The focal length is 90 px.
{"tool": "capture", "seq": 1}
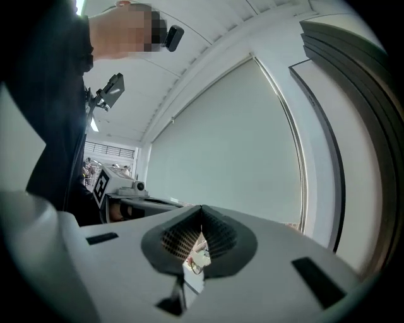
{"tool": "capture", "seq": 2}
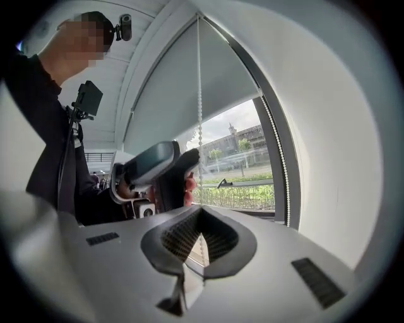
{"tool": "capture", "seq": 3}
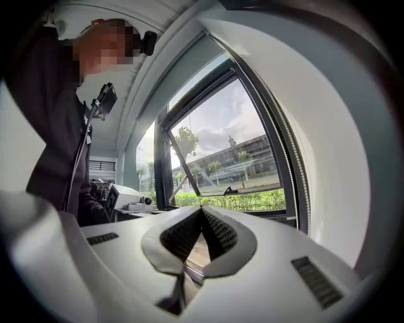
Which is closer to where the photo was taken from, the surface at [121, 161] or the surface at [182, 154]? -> The surface at [182, 154]
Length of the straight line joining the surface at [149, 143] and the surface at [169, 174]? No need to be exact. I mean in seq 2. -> 0.8 metres
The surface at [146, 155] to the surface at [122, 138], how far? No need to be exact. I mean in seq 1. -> 1.3 metres
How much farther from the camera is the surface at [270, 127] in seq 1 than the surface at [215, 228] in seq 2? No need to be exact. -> 0.5 metres
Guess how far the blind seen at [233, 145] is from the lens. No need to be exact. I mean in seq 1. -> 0.8 metres
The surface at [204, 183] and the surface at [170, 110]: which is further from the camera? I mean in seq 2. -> The surface at [204, 183]
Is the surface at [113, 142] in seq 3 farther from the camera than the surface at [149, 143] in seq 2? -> Yep
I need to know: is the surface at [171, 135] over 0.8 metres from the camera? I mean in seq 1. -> Yep
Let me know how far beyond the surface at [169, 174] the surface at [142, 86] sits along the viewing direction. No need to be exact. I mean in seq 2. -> 0.9 metres
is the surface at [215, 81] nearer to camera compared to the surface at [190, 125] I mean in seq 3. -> Yep
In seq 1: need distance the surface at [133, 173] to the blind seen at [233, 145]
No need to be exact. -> 5.2 metres
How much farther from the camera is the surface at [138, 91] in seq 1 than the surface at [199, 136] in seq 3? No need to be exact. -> 0.8 metres
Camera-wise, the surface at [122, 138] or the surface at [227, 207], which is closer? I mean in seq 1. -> The surface at [227, 207]
